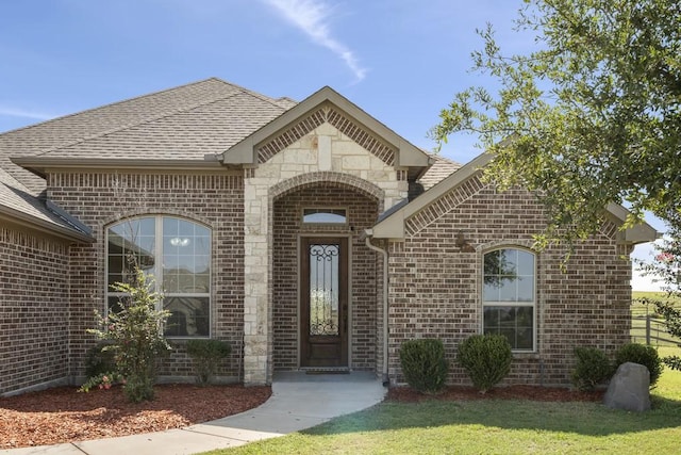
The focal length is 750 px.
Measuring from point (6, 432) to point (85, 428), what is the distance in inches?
35.1

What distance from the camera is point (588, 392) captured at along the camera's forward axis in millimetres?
12531

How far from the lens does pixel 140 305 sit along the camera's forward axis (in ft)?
35.9

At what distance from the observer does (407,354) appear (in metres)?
12.2

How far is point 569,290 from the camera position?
42.9 ft

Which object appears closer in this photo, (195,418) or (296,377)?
(195,418)

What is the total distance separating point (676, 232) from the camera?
934 cm

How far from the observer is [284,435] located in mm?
9102

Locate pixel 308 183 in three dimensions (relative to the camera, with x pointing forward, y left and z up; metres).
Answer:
(13.34, 0.57, 0.77)

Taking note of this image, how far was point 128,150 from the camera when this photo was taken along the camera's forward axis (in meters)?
13.8

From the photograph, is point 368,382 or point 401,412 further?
point 368,382

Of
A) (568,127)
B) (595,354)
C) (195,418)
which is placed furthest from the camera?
(595,354)

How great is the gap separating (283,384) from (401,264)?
2.93 m

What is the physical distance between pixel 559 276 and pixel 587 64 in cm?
645

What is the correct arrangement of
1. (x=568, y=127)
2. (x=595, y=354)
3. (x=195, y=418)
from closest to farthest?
(x=568, y=127) → (x=195, y=418) → (x=595, y=354)

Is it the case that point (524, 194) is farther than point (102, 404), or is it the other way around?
point (524, 194)

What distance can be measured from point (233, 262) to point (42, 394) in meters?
3.87

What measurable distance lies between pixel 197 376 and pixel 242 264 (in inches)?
84.4

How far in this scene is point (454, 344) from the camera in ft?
42.1

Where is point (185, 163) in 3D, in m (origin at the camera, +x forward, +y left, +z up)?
(13.44, 2.76, 1.14)

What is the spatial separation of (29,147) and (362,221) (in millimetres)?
6934

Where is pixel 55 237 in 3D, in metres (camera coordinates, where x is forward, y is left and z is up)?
(12.97, 4.90, -0.16)

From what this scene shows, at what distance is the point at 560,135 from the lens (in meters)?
7.52
